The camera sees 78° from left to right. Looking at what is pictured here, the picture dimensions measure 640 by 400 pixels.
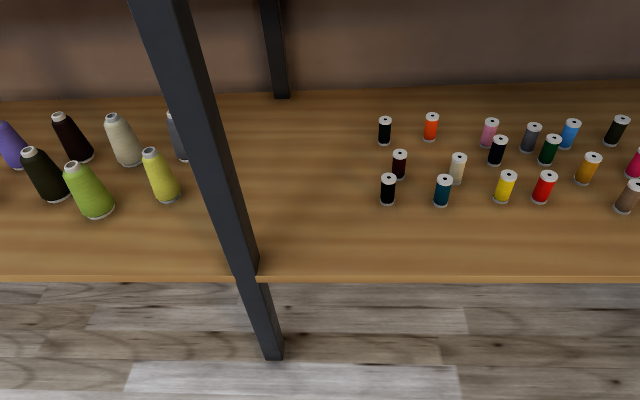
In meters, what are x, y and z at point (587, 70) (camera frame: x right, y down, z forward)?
(0.660, -0.320, 0.979)

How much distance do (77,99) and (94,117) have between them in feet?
0.42

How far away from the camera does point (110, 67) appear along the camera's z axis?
40.64 inches

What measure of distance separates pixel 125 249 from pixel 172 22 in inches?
18.05

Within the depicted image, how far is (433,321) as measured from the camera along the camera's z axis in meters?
0.89

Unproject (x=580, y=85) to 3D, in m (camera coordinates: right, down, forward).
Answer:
(0.627, -0.276, 0.955)

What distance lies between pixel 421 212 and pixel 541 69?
0.58 metres

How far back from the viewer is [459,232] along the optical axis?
2.167 ft

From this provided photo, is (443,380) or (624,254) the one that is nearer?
(624,254)

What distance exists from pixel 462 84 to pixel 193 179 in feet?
2.32

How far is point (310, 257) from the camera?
64.4cm

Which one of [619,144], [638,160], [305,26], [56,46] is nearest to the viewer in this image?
[638,160]

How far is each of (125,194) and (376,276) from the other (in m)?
0.52

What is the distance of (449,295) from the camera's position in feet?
3.07

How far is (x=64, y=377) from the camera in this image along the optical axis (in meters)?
0.86

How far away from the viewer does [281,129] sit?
0.91m

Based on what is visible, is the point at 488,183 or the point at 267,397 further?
the point at 267,397

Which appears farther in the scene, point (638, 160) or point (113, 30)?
point (113, 30)

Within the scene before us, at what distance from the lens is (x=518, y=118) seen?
0.88 metres

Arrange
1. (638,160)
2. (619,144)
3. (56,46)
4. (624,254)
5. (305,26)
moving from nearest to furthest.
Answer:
(624,254), (638,160), (619,144), (305,26), (56,46)

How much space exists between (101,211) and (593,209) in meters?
0.87

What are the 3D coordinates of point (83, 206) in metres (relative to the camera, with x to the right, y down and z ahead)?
(-0.424, 0.012, 0.711)

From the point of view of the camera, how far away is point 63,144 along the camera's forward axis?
2.719 feet
